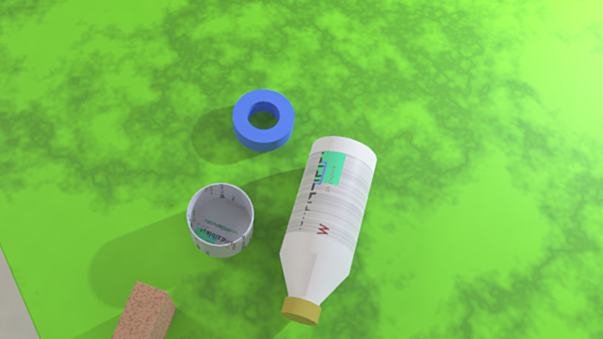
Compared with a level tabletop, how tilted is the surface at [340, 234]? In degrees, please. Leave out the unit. 28
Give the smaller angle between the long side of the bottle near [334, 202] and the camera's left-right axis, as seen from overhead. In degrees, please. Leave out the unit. 75
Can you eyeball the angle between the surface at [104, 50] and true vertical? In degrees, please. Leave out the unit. 90
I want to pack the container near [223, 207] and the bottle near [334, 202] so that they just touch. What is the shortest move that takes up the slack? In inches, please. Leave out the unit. 1.2
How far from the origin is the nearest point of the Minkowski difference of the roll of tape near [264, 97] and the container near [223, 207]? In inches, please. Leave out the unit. 2.2
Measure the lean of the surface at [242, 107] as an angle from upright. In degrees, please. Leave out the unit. 89
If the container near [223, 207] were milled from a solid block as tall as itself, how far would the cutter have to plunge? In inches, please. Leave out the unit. 1.3
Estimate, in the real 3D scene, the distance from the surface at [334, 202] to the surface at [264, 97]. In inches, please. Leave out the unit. 5.6
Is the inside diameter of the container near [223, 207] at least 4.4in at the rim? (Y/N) N
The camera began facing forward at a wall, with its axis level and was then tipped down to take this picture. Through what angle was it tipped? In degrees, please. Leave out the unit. 65
